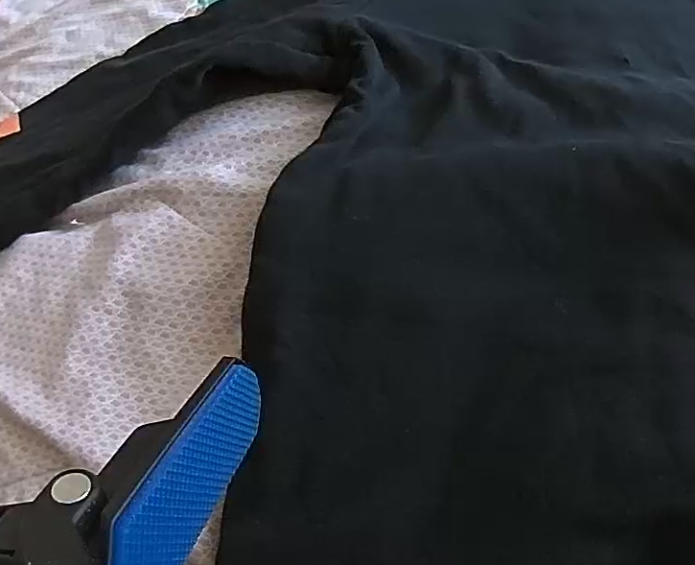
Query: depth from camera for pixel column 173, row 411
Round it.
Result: 21 centimeters
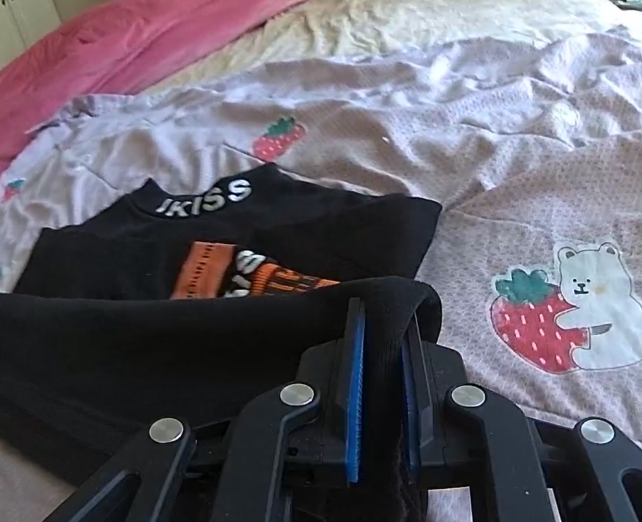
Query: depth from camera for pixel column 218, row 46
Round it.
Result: 85 centimeters
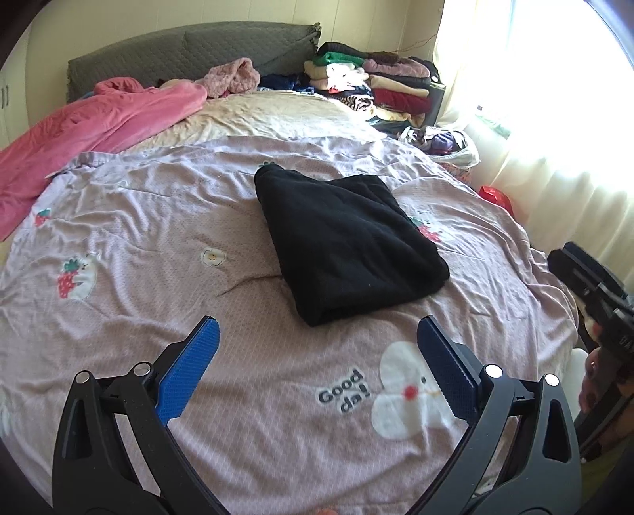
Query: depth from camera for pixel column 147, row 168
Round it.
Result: 38 centimeters
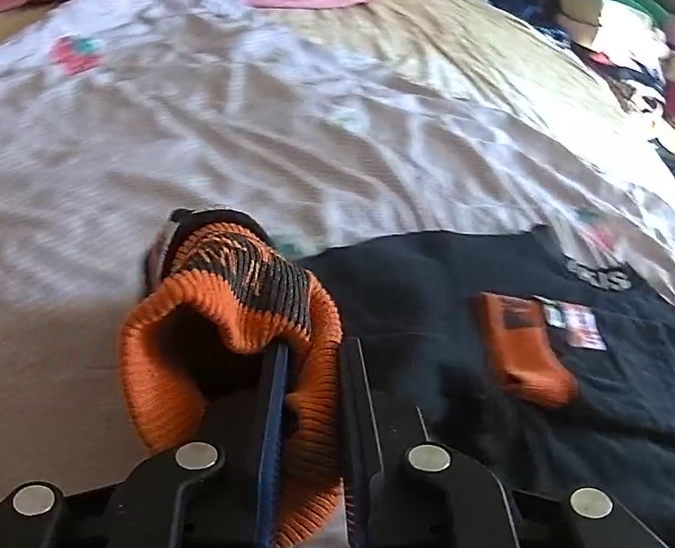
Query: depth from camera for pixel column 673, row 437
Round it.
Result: 35 centimeters
